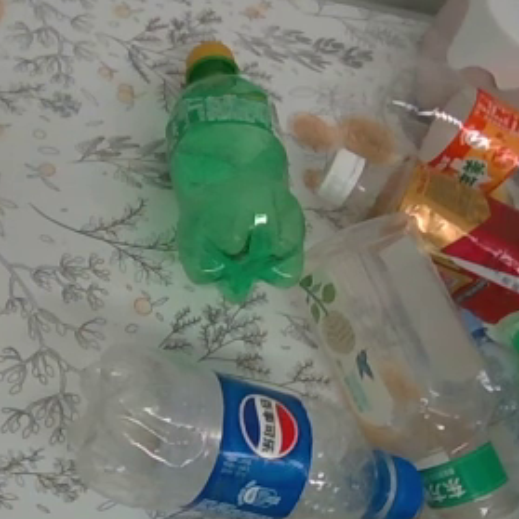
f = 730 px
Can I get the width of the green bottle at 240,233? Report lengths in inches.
2.3 in
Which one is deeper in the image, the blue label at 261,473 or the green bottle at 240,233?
the green bottle
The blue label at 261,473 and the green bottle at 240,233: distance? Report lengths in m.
0.104 m
